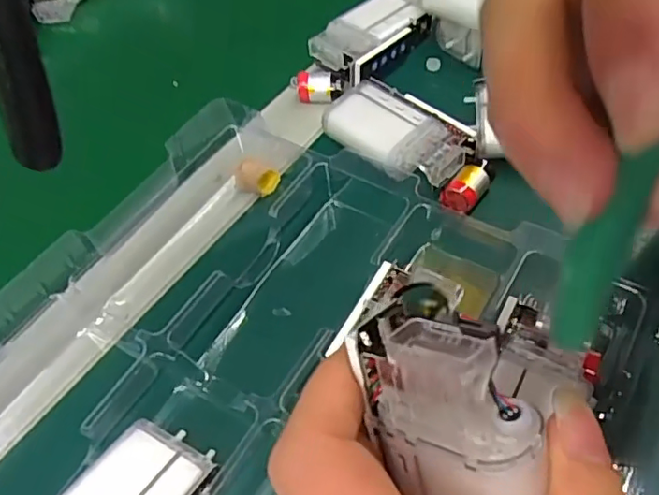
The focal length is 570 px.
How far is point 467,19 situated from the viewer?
33.7 centimetres

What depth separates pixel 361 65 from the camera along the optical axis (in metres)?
0.336

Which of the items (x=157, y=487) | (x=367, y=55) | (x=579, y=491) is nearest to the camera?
(x=579, y=491)

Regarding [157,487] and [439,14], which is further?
[439,14]

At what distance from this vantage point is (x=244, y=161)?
311 millimetres

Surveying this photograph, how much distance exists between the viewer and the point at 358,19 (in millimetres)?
358

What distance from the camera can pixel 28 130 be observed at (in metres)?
0.097

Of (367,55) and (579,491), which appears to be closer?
(579,491)

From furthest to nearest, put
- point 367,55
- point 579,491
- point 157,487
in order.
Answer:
point 367,55 → point 157,487 → point 579,491

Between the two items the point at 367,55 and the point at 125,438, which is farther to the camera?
the point at 367,55

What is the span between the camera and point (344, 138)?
0.317 meters

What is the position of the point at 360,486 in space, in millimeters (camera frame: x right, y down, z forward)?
(7, 48, 113)

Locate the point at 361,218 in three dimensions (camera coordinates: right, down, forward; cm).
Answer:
(1.8, -1.5, 29.3)

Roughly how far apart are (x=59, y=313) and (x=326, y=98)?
0.184 m

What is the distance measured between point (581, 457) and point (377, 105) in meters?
0.233

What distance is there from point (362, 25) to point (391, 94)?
6.2 centimetres

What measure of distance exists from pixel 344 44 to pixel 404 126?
77 mm

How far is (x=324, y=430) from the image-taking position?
122mm

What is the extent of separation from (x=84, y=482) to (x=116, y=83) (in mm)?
376

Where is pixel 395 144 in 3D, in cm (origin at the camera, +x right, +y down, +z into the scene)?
(3.5, -5.3, 29.6)

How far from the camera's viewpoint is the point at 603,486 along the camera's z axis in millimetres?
116

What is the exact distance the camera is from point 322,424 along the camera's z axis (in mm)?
124
